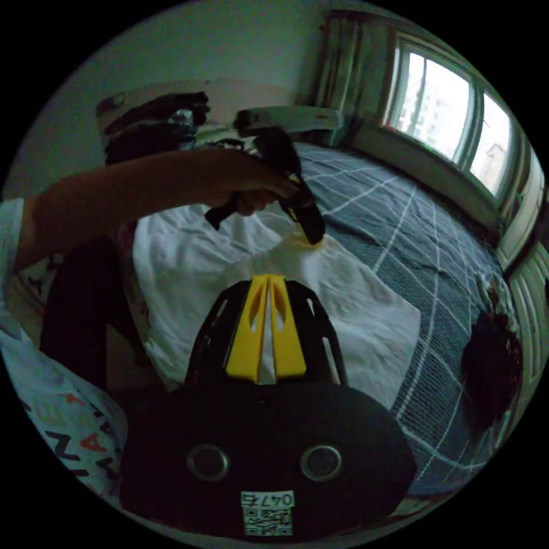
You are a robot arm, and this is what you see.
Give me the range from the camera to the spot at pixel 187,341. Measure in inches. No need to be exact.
8
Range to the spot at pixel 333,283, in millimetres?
322
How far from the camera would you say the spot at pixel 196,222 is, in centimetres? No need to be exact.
37
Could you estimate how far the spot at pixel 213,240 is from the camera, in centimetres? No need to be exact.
34
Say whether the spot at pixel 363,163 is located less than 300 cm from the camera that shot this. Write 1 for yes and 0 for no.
1
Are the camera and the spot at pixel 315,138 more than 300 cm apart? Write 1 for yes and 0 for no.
0
